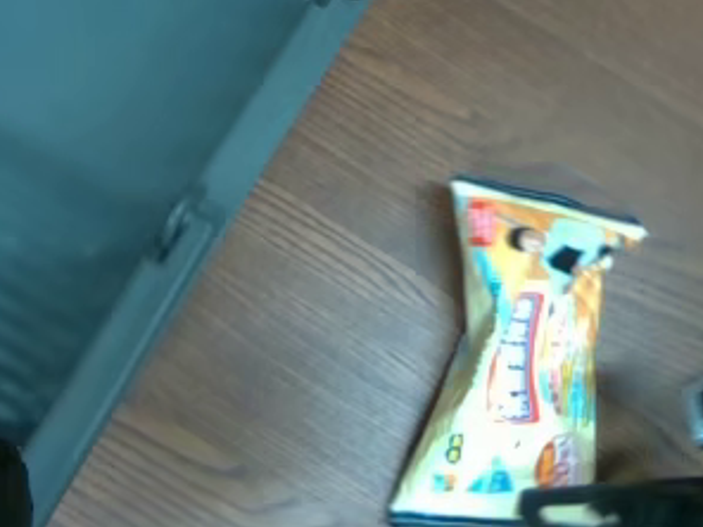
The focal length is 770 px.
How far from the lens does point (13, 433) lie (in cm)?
45.5

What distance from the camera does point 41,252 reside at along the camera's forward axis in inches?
18.59

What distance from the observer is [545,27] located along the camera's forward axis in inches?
22.00

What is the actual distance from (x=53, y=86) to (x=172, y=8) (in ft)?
0.293

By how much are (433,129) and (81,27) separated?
239mm

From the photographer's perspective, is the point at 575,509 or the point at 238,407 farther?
the point at 238,407

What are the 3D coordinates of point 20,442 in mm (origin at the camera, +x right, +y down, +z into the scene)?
(-184, 99, 456)

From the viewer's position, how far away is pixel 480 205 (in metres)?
0.501

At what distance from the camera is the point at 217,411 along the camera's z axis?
498 mm

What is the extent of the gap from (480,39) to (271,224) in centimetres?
20.5

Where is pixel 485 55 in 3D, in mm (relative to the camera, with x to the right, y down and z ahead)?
(99, -152, 551)

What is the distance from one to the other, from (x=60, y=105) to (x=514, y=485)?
1.196ft

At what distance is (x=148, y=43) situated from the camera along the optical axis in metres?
0.498

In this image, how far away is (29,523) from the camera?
0.311 ft

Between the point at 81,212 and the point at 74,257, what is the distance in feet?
0.090

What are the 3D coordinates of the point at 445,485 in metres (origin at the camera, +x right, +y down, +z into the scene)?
(0.059, 0.135, 0.479)

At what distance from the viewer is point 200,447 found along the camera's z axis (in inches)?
19.44

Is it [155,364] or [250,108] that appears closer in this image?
[250,108]

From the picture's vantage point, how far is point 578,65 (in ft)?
1.827

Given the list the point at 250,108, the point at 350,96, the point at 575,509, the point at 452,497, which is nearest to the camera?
the point at 250,108

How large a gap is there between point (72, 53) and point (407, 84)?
0.722 feet

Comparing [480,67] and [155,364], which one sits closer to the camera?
[155,364]

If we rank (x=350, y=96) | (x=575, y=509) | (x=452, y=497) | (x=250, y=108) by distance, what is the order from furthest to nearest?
(x=350, y=96), (x=452, y=497), (x=575, y=509), (x=250, y=108)
